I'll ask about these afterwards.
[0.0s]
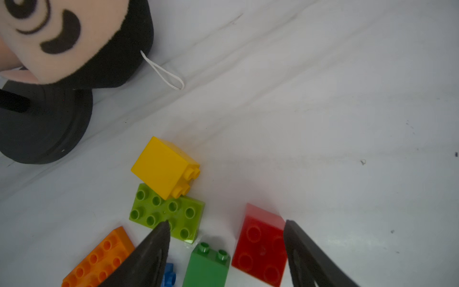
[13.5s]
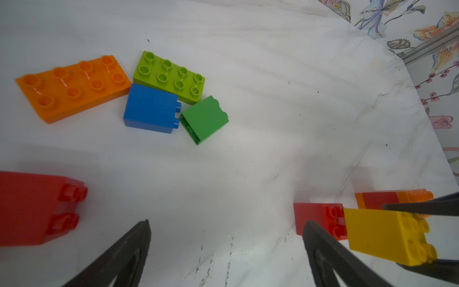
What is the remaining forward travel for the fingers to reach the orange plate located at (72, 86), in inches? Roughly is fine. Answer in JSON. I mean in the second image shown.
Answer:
{"estimate_in": 2}
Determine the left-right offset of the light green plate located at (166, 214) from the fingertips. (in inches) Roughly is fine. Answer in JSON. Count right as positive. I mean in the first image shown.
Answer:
{"right_in": -2}
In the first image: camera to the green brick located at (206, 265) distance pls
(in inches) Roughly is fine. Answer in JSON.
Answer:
{"estimate_in": 5}
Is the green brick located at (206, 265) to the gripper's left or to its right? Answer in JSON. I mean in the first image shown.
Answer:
{"estimate": "left"}
